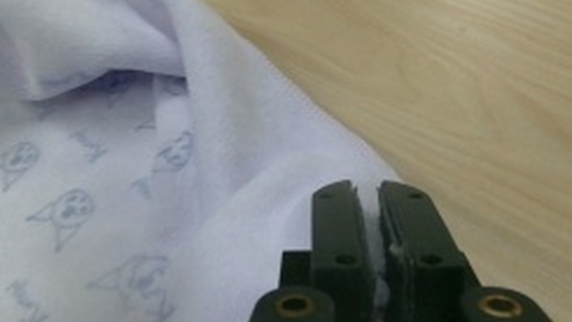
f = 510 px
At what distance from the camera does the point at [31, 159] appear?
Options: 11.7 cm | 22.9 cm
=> 22.9 cm
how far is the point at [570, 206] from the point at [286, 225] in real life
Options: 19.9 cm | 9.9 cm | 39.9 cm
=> 9.9 cm
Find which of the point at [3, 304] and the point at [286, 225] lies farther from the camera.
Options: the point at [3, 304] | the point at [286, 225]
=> the point at [3, 304]
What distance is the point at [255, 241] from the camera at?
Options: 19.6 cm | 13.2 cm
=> 13.2 cm
